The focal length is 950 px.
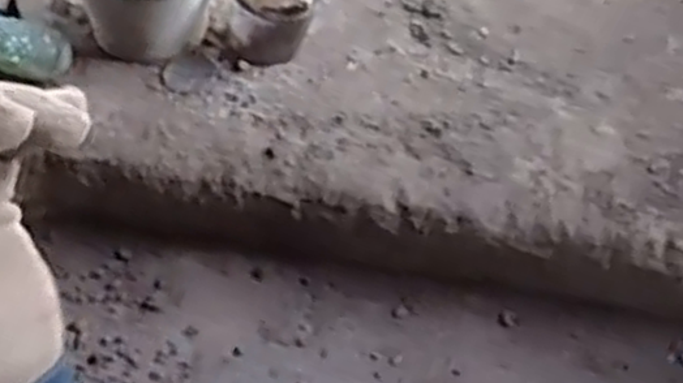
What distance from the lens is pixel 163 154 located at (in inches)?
53.12

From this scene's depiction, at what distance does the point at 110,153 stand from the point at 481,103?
548 mm

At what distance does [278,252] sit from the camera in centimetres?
145.1

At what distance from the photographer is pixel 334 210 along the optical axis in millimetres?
1353

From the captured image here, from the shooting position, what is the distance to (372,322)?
1442 mm

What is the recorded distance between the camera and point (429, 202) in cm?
134.8

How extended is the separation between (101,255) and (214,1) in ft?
1.473

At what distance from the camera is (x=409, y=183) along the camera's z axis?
1343mm

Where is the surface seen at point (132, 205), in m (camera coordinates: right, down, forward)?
(-0.310, 0.020, 1.393)

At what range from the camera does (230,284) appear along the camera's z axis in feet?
4.771

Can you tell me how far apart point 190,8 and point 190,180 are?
255 millimetres

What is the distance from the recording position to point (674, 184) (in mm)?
1356

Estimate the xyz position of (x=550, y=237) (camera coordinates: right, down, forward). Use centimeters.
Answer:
(28.8, 6.4, 135.1)

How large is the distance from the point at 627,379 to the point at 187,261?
66.6 centimetres

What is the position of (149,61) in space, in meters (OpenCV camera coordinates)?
(-0.296, -0.200, 1.447)

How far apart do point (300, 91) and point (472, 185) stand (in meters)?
0.295

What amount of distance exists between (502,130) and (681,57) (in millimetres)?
319

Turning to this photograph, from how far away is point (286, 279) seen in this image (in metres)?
1.465
